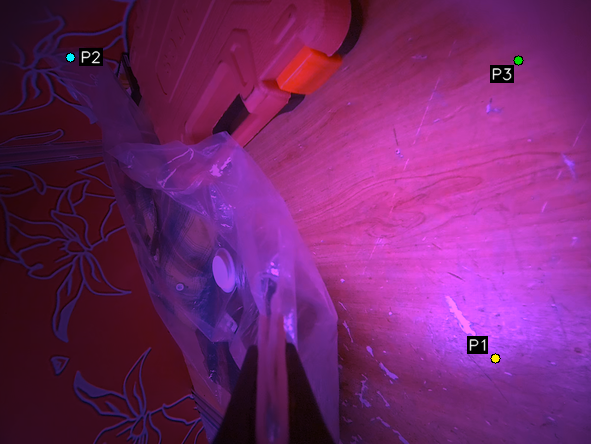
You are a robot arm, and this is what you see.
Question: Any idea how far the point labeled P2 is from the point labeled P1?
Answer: 25.8 inches

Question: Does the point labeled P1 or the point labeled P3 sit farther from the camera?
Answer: the point labeled P1

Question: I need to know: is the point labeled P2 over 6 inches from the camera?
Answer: yes

